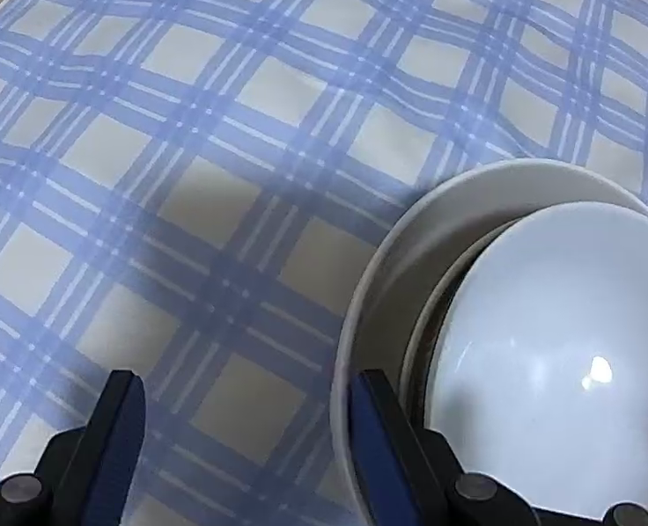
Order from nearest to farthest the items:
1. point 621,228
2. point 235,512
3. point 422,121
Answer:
point 621,228 < point 235,512 < point 422,121

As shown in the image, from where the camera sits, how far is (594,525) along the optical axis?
76mm

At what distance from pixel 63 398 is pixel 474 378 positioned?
13.7 cm

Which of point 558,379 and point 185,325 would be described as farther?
point 185,325

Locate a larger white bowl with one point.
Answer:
[379, 281]

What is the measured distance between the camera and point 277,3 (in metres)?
0.239

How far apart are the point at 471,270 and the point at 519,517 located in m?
0.070

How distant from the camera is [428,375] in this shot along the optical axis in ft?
0.409

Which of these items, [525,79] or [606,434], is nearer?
[606,434]

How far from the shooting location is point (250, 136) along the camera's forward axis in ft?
0.687

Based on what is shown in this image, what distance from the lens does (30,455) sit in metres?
0.164

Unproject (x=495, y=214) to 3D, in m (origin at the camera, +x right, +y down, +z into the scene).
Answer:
(0.051, -0.014, 0.155)

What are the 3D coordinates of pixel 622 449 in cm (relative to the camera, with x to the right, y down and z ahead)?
(9.5, 5.8, 14.6)

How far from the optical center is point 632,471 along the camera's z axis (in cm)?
14.1

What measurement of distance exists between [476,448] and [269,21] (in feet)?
0.649

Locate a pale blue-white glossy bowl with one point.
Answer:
(591, 377)

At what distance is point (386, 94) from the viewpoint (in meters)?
0.224

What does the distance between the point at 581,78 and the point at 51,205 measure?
261 mm

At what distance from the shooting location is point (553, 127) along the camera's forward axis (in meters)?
0.233
